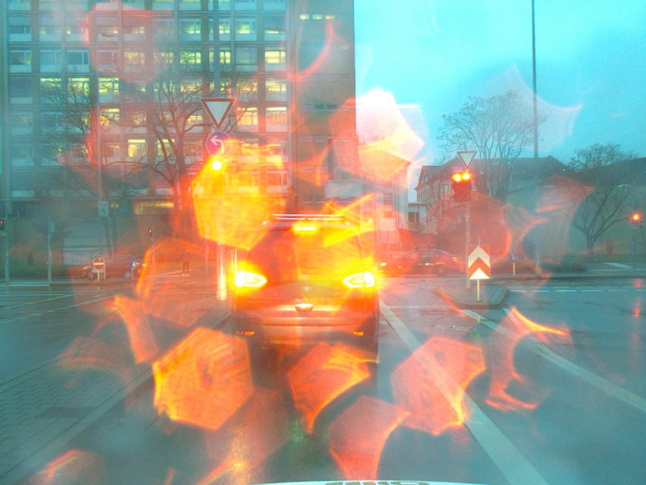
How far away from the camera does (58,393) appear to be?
6.12 m

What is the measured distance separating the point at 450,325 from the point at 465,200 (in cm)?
281

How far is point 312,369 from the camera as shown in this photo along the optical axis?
24.4 feet

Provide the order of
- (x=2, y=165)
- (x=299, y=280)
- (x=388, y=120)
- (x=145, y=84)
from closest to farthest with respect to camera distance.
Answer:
(x=299, y=280), (x=145, y=84), (x=388, y=120), (x=2, y=165)

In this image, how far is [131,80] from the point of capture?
14.9 meters

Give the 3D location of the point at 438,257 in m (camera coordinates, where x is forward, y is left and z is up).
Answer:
(15.34, -2.74, -0.33)

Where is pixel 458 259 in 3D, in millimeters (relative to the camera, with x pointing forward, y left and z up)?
(15328, -3209, -379)

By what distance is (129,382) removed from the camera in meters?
6.65

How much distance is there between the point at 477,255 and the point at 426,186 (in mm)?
3828

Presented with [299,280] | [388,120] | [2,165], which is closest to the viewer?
[299,280]

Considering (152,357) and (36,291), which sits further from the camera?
(36,291)

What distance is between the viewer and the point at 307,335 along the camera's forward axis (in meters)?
7.47

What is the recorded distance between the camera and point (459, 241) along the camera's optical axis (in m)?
15.3

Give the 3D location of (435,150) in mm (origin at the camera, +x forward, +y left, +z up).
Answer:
(18347, -3168, 2461)

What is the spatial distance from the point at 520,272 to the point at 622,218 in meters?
37.1

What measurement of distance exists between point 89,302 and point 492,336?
22.1 m

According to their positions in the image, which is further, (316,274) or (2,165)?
(2,165)

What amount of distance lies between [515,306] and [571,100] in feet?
19.4

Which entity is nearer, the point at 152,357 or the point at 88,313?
the point at 152,357

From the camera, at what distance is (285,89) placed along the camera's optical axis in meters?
15.5

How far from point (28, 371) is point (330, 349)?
325 centimetres

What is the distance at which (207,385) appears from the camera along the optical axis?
7.35 m

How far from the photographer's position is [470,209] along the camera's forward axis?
15.2 metres
